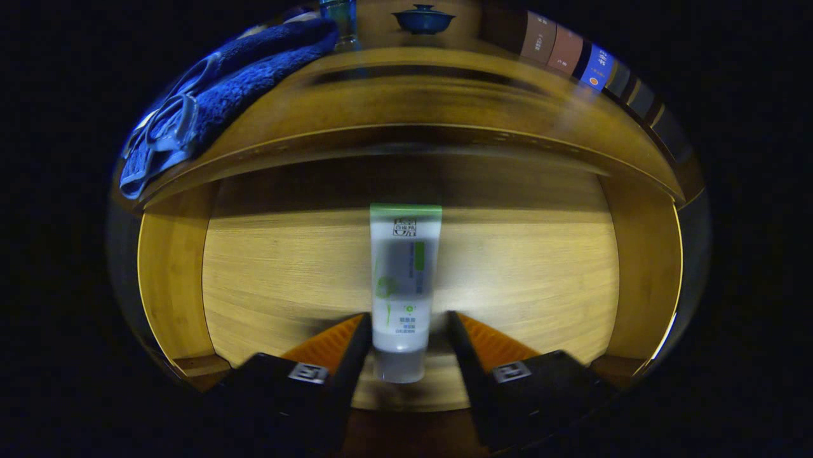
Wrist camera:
is there a white tube here yes
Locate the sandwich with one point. not in the image
